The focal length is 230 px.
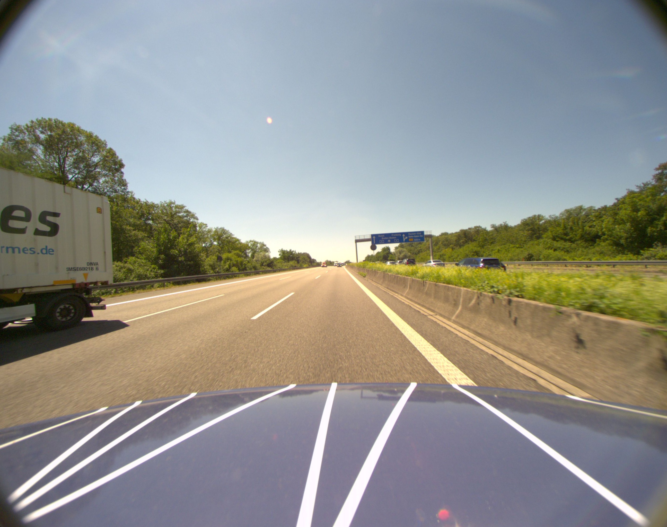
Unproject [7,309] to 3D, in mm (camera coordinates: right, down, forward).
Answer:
(-7612, 999, 5443)

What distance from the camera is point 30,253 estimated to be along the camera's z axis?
5463mm

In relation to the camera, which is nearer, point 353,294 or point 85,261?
point 85,261

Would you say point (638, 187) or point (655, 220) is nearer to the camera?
point (655, 220)

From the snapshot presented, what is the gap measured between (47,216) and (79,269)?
151cm

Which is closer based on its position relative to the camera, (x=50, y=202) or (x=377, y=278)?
(x=50, y=202)

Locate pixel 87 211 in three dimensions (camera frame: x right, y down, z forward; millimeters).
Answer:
(-7099, -1566, 6714)

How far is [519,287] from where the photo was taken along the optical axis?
5000 mm

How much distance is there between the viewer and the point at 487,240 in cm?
5075

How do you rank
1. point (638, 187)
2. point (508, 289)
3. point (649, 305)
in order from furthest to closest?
point (638, 187), point (508, 289), point (649, 305)

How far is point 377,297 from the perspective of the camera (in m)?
10.8

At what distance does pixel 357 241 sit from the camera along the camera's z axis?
2397 inches

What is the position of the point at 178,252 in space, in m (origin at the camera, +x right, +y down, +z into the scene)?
(-16.82, -1.43, 25.18)

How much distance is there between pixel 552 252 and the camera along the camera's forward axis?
29320 mm

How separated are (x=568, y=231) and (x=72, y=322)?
54184 mm

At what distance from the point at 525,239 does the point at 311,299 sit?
5060cm

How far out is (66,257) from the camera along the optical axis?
619 cm

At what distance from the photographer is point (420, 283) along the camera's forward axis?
871cm

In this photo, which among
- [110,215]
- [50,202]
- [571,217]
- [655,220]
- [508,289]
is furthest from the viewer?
[571,217]

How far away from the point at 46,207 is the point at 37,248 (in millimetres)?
1056

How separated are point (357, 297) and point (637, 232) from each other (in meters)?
27.6

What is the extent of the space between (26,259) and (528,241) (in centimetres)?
5786

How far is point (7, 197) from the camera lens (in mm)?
5107
